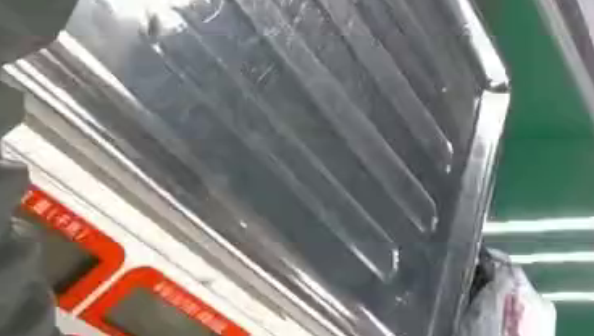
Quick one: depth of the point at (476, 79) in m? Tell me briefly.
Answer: 0.404 metres from the camera.
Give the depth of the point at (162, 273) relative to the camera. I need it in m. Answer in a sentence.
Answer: I'd say 0.236 metres.
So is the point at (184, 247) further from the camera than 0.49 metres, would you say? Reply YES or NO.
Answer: NO.
